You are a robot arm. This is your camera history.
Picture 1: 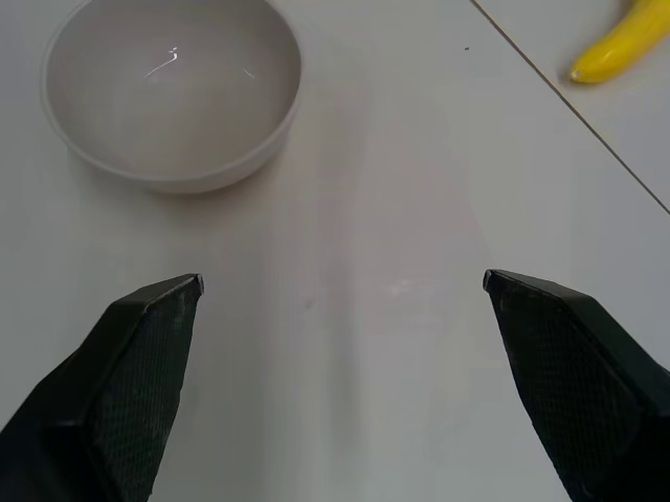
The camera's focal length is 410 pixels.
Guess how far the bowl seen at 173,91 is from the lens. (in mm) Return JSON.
{"value_mm": 249}

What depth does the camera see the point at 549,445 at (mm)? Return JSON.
{"value_mm": 78}

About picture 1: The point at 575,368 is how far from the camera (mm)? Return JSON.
{"value_mm": 70}

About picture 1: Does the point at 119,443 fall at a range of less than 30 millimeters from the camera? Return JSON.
{"value": false}

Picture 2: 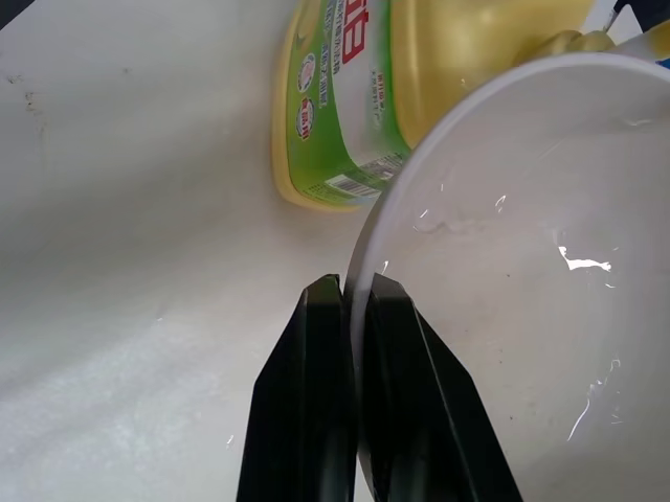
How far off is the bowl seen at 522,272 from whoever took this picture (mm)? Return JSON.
{"value_mm": 135}

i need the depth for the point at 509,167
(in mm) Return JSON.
{"value_mm": 119}

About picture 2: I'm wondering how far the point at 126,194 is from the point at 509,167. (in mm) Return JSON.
{"value_mm": 171}

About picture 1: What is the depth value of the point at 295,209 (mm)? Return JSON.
{"value_mm": 246}

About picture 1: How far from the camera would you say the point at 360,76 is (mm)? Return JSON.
{"value_mm": 277}

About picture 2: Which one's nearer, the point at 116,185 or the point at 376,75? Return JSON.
{"value": "point at 376,75"}

